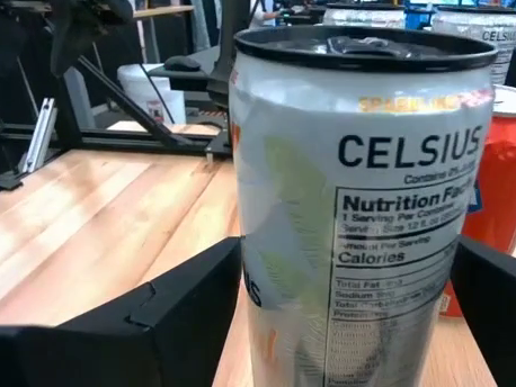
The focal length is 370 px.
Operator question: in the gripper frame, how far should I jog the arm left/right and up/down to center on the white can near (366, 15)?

right: 2.2 cm and up: 7.7 cm

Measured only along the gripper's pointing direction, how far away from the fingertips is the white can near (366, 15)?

15.6 cm

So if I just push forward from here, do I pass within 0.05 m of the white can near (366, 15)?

no

